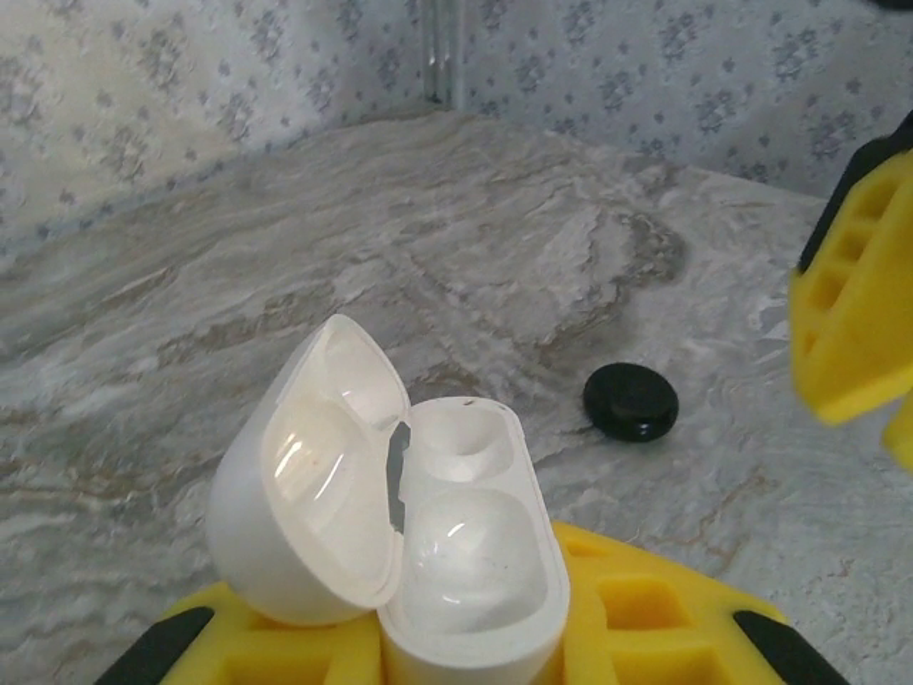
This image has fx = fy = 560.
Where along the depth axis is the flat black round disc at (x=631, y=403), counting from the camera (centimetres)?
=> 28.9 cm.
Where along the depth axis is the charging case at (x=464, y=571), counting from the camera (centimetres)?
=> 6.3 cm.
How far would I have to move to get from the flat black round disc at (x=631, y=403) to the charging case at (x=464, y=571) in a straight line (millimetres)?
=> 243 mm.
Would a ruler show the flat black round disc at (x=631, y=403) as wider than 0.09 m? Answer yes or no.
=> No.
